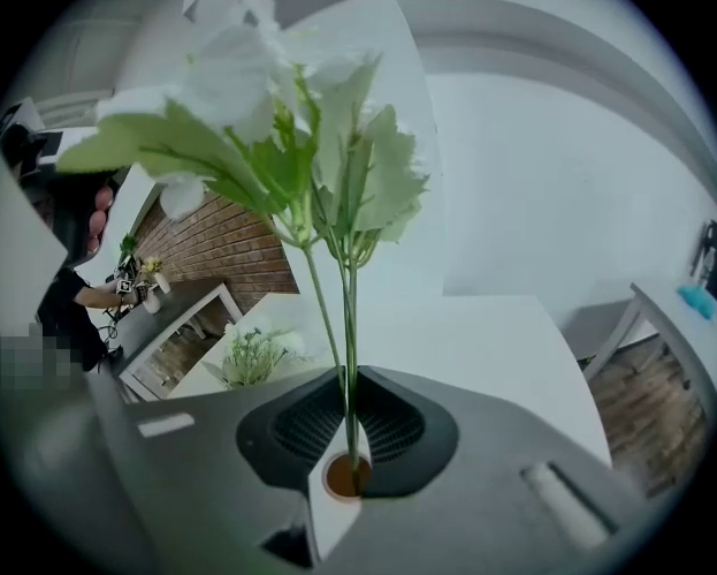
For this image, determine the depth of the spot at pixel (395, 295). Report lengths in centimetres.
Looks like 43 cm.
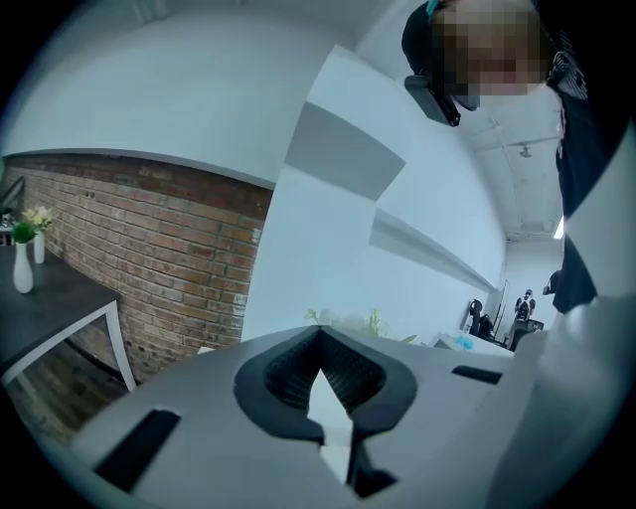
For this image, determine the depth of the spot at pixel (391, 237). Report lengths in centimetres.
Looks like 86 cm.
